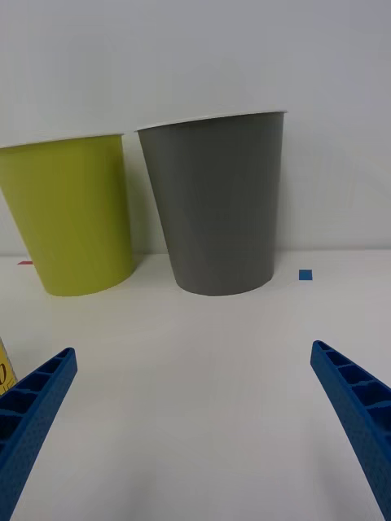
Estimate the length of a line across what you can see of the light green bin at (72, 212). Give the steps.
Real span ≈ 22.5 cm
Edges: (58, 140), (72, 294)
Span in the image = √((72 - 58)² + (294 - 140)²) = 155 px
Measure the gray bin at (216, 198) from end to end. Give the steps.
Real span ≈ 22.3 cm
Edges: (210, 118), (234, 293)
Span in the image = √((234 - 210)² + (293 - 118)²) = 177 px
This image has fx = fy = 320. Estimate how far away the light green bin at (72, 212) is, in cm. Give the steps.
Distance = focal length × real span / span in the image = 320 × 22.5 / 155 = 46.5 cm
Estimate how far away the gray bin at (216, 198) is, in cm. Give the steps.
Distance = focal length × real span / span in the image = 320 × 22.3 / 177 = 40.3 cm
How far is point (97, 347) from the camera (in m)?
0.362
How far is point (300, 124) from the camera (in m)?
0.491
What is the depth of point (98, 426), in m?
0.258
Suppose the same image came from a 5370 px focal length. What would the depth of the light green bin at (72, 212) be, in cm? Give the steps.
Distance = focal length × real span / span in the image = 5370 × 22.5 / 155 = 779.5 cm
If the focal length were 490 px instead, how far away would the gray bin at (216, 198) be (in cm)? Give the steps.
Distance = focal length × real span / span in the image = 490 × 22.3 / 177 = 61.7 cm
